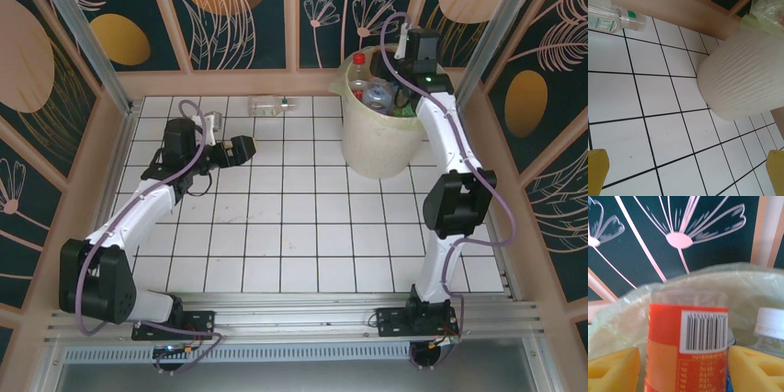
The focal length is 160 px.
- Which is closer to the gripper's jaws: the white-capped bottle seen at 778,326, or the orange-labelled bottle seen at 687,334?
- The orange-labelled bottle.
